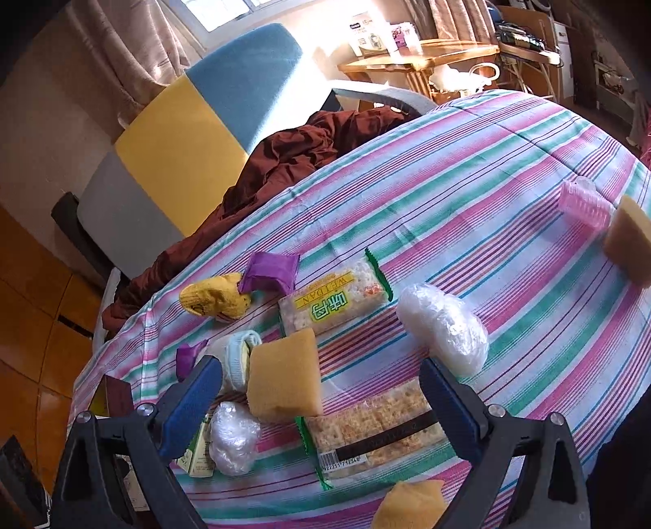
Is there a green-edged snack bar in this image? yes
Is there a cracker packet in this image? yes
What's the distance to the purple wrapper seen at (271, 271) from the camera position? Its depth is about 0.252 m.
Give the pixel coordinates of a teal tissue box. I don't see the teal tissue box anywhere in the frame.
